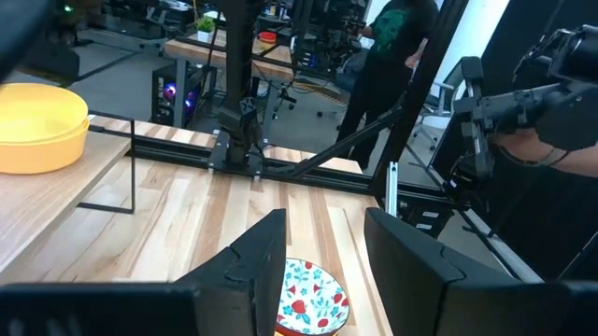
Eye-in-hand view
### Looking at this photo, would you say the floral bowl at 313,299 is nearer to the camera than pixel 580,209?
Yes

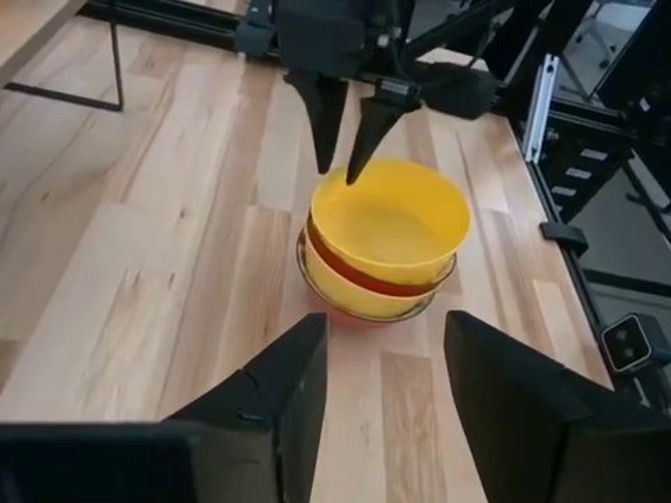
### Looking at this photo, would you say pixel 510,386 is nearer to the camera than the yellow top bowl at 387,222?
Yes

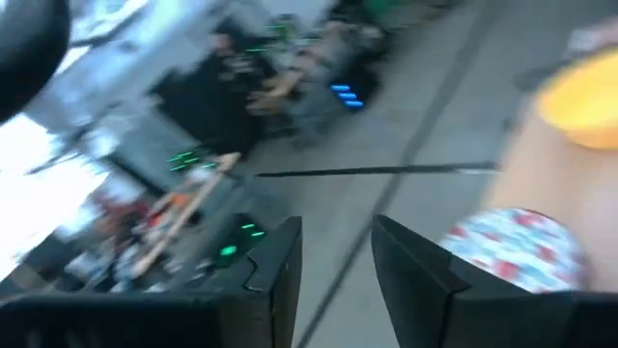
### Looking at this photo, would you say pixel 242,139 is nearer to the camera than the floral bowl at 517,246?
No

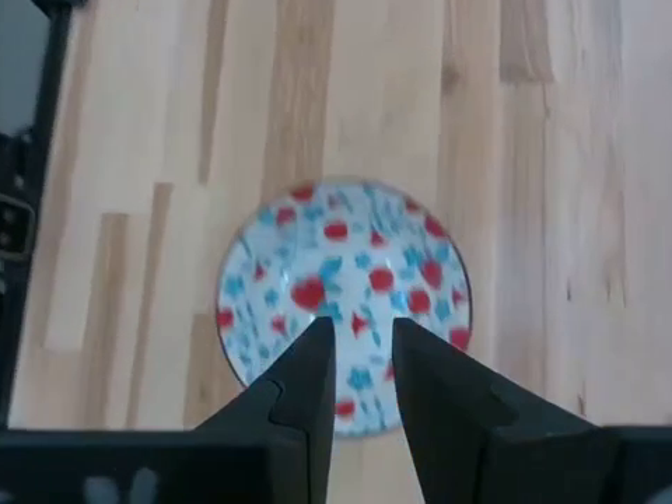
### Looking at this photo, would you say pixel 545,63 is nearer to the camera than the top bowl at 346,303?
No

